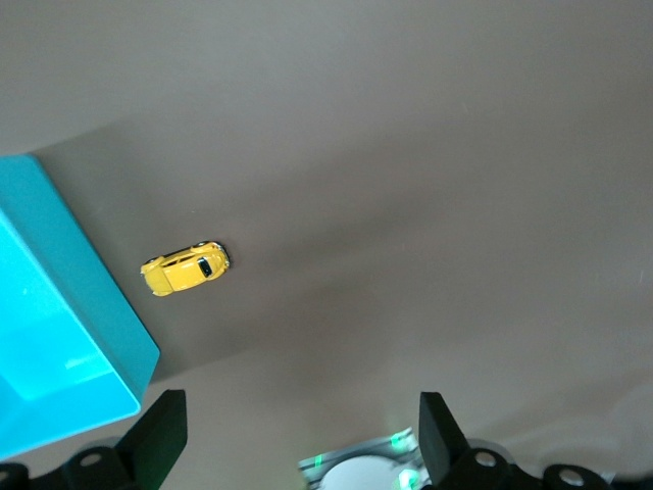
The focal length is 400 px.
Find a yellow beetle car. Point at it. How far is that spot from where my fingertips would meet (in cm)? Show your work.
Where the fingertips would meet: at (304, 399), depth ≈ 16.4 cm
Yellow beetle car: at (178, 271), depth ≈ 47.5 cm
Forward = object depth − fingertip depth = 47.5 − 16.4 = 31.1 cm
Right of the fingertips ≈ -17.2 cm
Down from the fingertips ≈ -3.6 cm
Distance = √(forward² + right² + down²) = √(31.1² + (-17.2)² + (-3.6)²) = 35.7 cm
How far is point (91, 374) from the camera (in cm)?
56.1
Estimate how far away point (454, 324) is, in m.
0.558
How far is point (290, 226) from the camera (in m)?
0.490
